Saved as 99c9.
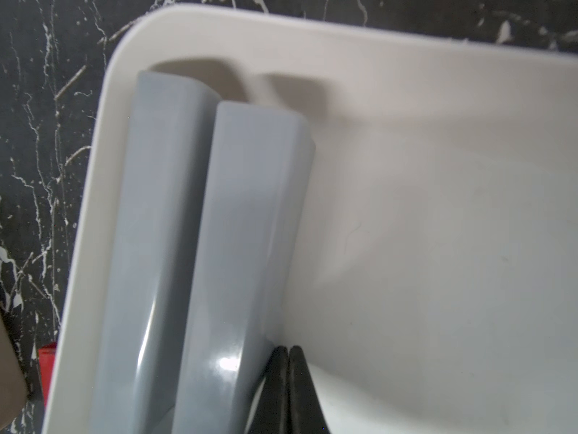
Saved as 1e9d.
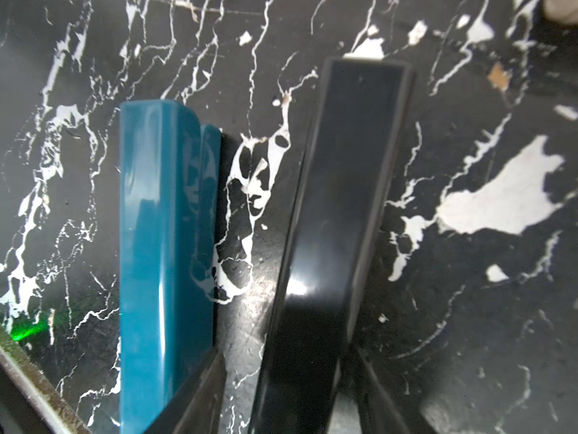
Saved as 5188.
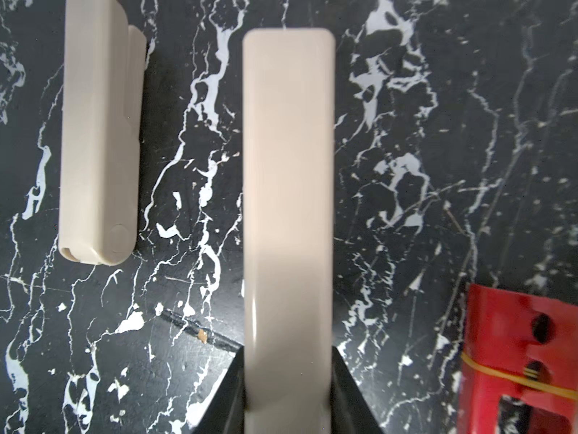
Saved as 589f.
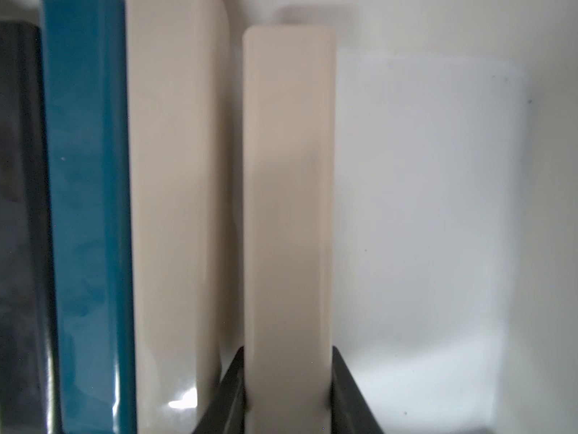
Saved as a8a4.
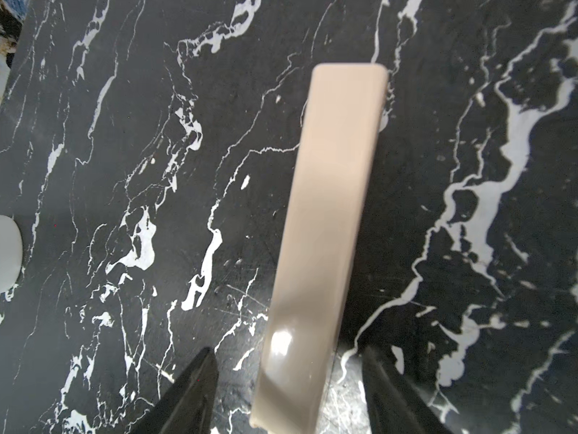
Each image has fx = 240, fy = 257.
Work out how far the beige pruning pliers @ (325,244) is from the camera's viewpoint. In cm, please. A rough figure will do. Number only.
9
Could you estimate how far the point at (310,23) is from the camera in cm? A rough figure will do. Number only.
13
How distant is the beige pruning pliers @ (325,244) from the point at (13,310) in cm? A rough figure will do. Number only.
29
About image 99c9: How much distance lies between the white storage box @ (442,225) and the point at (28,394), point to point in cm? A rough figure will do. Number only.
25
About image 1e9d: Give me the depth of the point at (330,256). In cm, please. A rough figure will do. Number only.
7
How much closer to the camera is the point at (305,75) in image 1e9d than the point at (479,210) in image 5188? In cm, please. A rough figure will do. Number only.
3
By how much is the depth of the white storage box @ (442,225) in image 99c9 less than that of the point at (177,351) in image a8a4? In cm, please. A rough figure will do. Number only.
6
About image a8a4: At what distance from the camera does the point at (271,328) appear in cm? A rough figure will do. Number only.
9
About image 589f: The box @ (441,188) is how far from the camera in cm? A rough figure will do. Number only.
10
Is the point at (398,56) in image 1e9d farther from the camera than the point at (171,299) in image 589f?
Yes.
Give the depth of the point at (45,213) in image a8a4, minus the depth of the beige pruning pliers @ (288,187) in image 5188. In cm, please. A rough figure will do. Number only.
14
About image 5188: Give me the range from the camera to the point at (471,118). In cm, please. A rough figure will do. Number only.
14
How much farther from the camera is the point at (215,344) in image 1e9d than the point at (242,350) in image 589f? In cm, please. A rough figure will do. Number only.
3
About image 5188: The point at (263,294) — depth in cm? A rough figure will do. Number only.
7
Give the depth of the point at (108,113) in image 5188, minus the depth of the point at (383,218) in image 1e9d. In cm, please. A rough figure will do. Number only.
4
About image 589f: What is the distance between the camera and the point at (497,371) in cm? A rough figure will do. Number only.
10
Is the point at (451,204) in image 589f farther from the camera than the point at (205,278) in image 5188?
No.
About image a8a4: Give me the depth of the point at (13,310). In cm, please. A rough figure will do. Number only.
21
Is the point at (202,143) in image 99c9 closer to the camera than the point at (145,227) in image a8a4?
Yes.
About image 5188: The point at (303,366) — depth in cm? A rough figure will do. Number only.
7
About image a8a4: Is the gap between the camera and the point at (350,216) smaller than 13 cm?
Yes.
